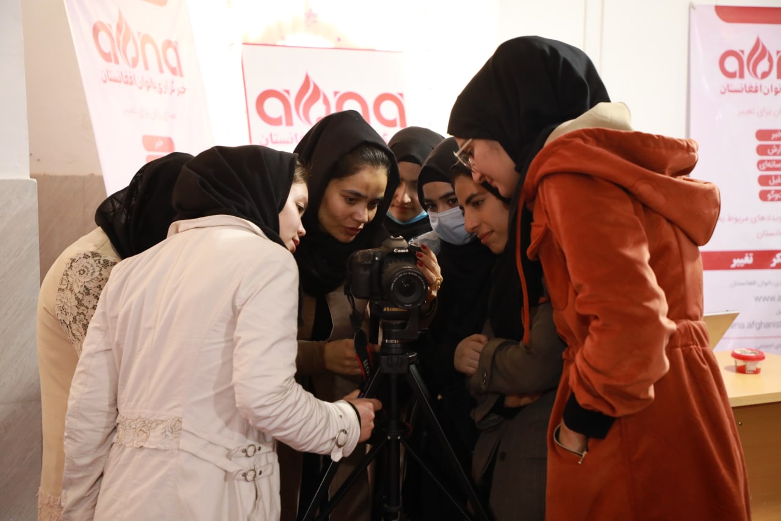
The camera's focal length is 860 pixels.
[request] How far does the dslr camera at (387, 275) lie from the point of view of this shot?
[reply] Roughly 5.8 ft
[request] What depth does the camera see the woman wearing face mask at (444, 338) at?
[reply] Roughly 7.0 ft
[request] Identify whichever of the white face mask at (451, 226) and the camera lens at (404, 284) lies farther from the camera.
[reply] The white face mask
[request] What's the distance to pixel (77, 119) from the camera position?
[reply] Roughly 9.5 ft
[request] Could you estimate how far pixel (748, 420) is from the camera?
[reply] Roughly 7.3 ft
[request] camera to pixel (536, 74) distance pls
[reply] Roughly 5.5 ft
